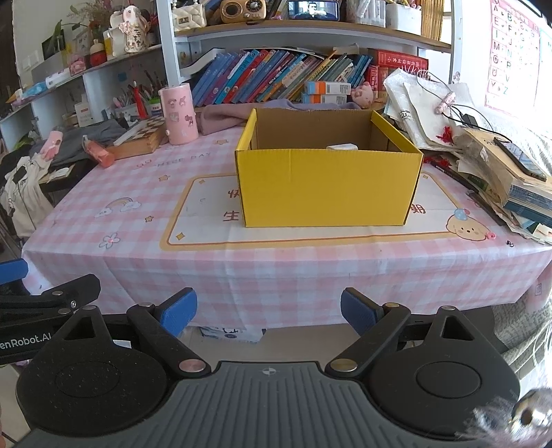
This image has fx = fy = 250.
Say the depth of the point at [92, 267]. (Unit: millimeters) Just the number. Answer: 354
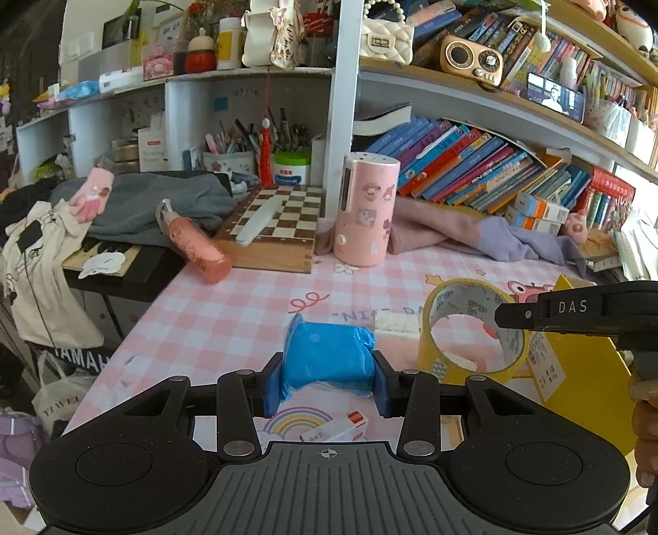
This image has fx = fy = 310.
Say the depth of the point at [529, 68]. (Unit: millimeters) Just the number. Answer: 446
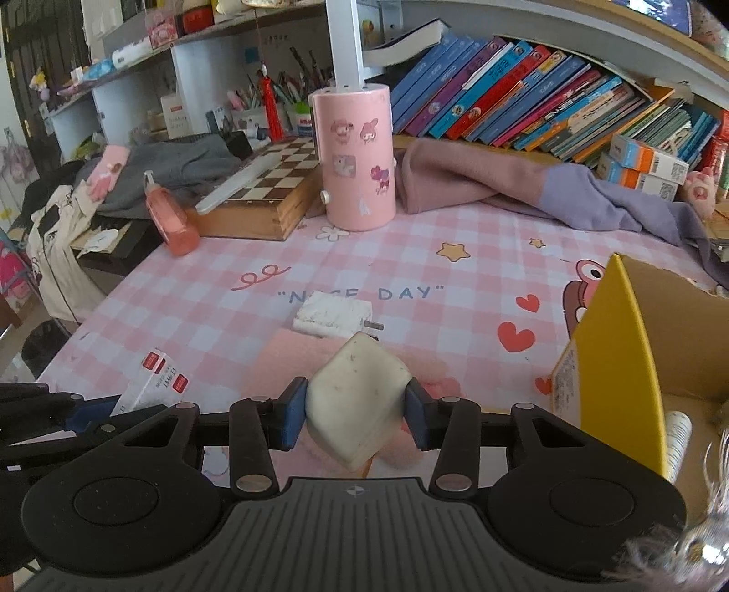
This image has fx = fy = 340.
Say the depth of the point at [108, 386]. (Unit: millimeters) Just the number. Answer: 254
